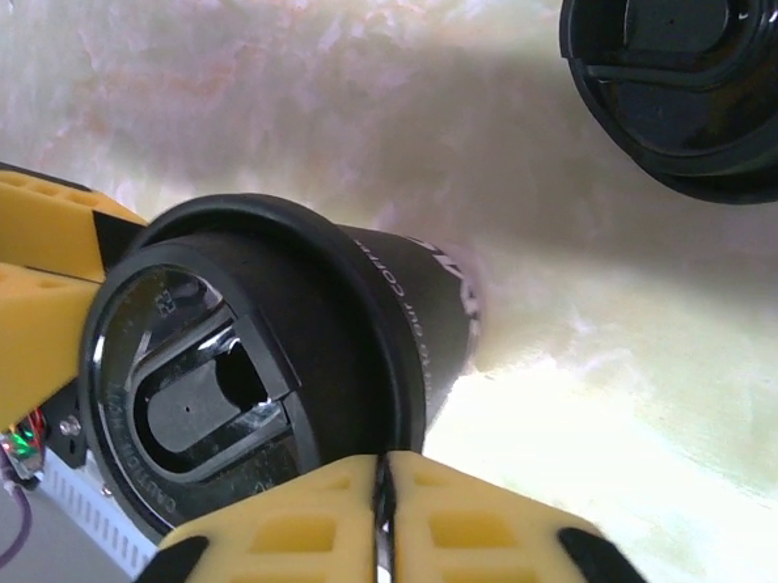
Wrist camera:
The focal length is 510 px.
(1) Which has less clearance from the photo's top edge, the black lid near <252, 368> or the cup near <684, 74>?
A: the black lid B: the cup
Solution: B
(2) If you listed the objects in the order a Hebrew reader scans a line, which comes last, the cup near <684, 74> or the black lid near <252, 368>?
A: the black lid B: the cup
Solution: A
(3) If you listed the objects in the order a Hebrew reader scans a line, which comes first, the black lid near <252, 368> or the cup near <684, 74>?
A: the cup B: the black lid
Solution: A
